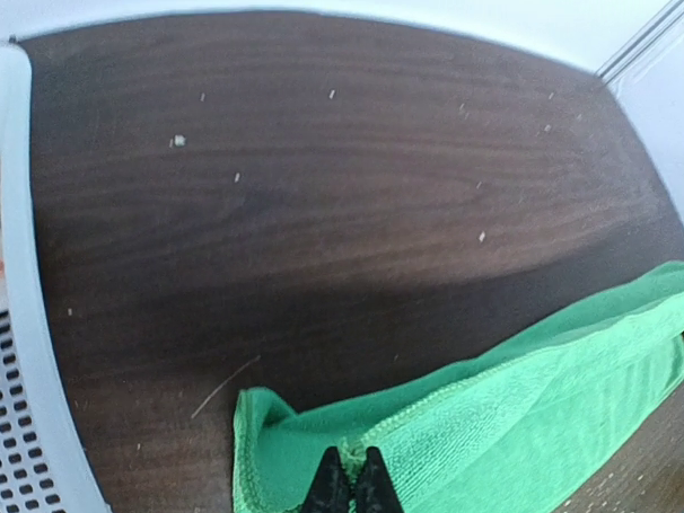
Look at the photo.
Compute the depth of the surface at (x=443, y=332) in camera coordinates.
Answer: approx. 10.2 in
Compute the depth of the surface at (x=490, y=497) in camera coordinates.
Answer: approx. 8.6 in
Compute the depth of the surface at (x=123, y=198) in camera coordinates.
Answer: approx. 8.9 in
Compute the depth of the surface at (x=438, y=62) in camera coordinates.
Answer: approx. 15.2 in
Compute the depth of the surface at (x=479, y=11) in camera coordinates.
Answer: approx. 16.9 in
Compute the depth of the surface at (x=627, y=416) in camera coordinates.
Answer: approx. 11.2 in
Judging from the image, how far is the surface at (x=479, y=11) from the surface at (x=410, y=17)?
Answer: approx. 4.3 in
So how far away from us is the surface at (x=410, y=17) in this picture?
Answer: approx. 16.2 in
